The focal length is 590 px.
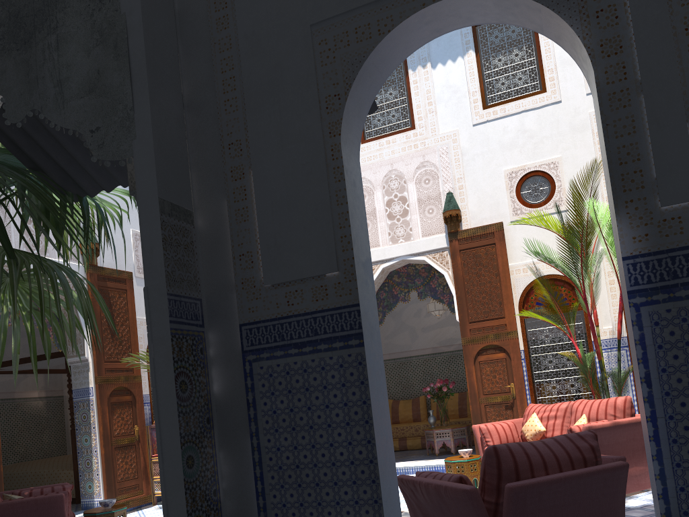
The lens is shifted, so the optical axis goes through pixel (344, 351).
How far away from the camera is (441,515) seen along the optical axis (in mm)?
2418

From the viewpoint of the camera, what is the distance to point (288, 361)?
1.84 meters

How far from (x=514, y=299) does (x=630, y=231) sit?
470cm

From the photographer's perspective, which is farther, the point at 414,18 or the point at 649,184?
the point at 414,18

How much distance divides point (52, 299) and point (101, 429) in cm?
216

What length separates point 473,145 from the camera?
6.27 m

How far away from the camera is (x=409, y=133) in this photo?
6.53 meters

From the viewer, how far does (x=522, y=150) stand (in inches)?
239

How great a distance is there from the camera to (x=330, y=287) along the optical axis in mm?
1790

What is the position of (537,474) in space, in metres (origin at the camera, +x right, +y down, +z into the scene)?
(0.73, 0.47, 2.23)

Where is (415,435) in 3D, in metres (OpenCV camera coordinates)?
(0.97, 1.15, 8.08)

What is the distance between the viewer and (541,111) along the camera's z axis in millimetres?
6021

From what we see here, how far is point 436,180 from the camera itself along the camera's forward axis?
6404 millimetres

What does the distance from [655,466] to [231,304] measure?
1.31 meters

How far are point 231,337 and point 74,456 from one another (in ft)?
17.6

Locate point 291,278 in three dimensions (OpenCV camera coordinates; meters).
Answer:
(-0.16, -0.23, 1.83)

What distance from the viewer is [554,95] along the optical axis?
5.97m

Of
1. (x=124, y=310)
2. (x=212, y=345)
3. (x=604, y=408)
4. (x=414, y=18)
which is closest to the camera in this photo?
(x=414, y=18)

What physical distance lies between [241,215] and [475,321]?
4.56 meters

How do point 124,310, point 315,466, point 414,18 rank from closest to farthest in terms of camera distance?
point 414,18, point 315,466, point 124,310

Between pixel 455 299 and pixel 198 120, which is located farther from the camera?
pixel 455 299

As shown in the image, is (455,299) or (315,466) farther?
(455,299)

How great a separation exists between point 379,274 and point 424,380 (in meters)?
2.59
